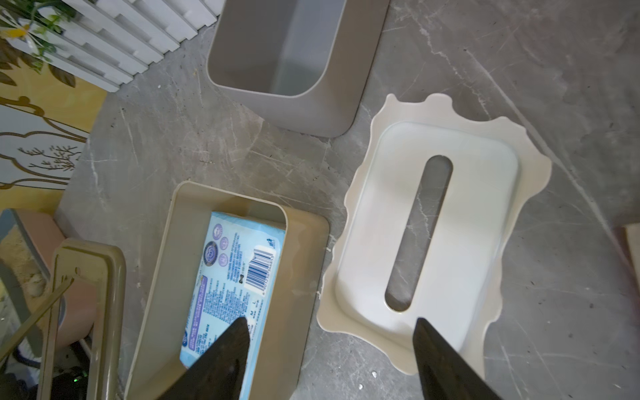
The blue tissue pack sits 0.144 metres from the gripper's fingertips.
